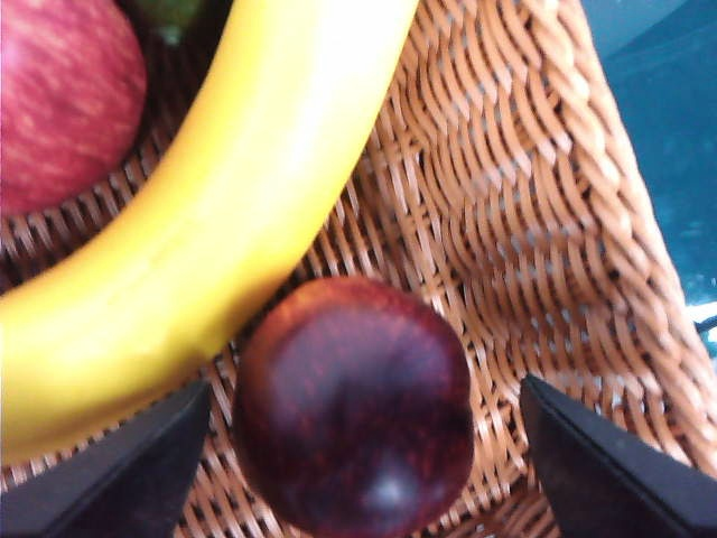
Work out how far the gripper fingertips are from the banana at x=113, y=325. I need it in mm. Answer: 61mm
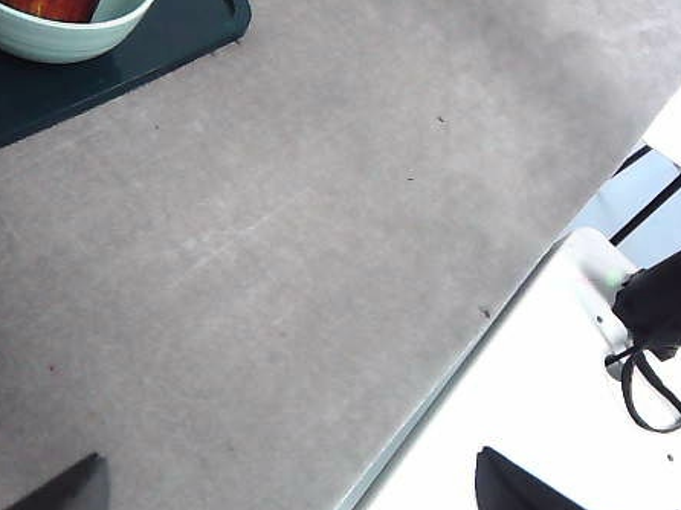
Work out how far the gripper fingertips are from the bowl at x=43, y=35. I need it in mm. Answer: 305mm
